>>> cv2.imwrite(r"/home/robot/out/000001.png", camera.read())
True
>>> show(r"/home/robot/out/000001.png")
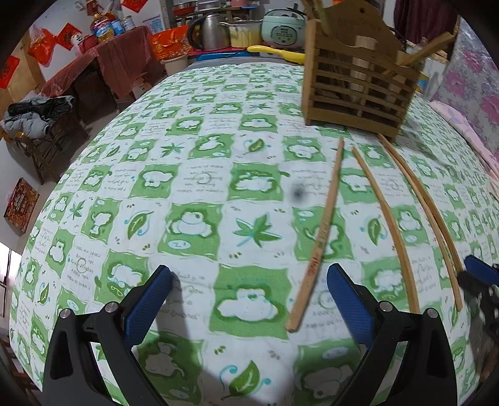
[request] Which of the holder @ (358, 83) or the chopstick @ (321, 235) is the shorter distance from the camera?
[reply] The chopstick
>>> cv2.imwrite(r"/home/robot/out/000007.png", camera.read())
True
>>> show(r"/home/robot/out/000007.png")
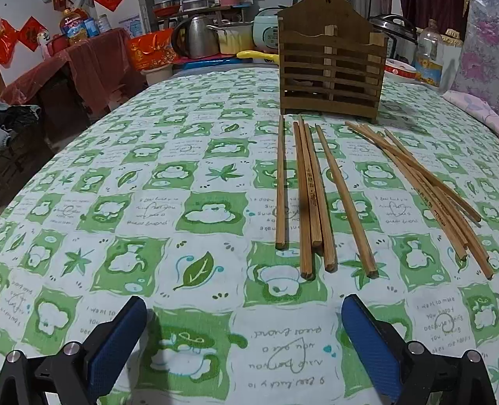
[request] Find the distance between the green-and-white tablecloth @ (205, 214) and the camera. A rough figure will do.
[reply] About 6 inches
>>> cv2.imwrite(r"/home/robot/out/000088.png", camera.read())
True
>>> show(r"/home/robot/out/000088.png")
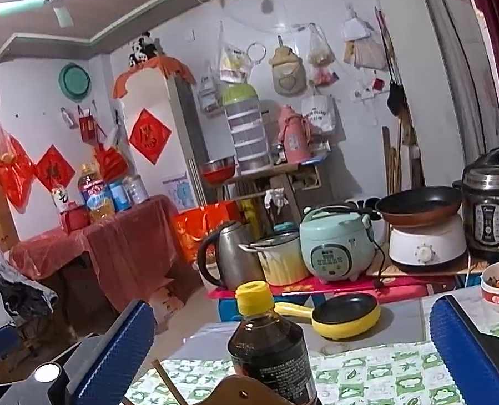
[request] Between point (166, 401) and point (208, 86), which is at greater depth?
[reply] Point (208, 86)
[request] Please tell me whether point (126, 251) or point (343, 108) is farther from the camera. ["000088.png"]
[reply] Point (343, 108)
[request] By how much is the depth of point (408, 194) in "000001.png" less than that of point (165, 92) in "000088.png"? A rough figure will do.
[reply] 90 inches
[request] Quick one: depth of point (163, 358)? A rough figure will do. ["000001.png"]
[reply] About 3 inches
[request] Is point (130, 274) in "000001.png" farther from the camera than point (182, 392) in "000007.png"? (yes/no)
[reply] Yes
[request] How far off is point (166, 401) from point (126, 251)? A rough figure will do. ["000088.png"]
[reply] About 55 inches
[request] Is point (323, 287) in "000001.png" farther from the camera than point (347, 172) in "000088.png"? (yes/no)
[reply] No
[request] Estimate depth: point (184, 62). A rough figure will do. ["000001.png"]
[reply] About 53 inches
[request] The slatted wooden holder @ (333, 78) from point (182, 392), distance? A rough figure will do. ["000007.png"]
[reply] About 14 inches
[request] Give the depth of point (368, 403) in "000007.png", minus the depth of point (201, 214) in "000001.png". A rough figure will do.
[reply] -3 inches
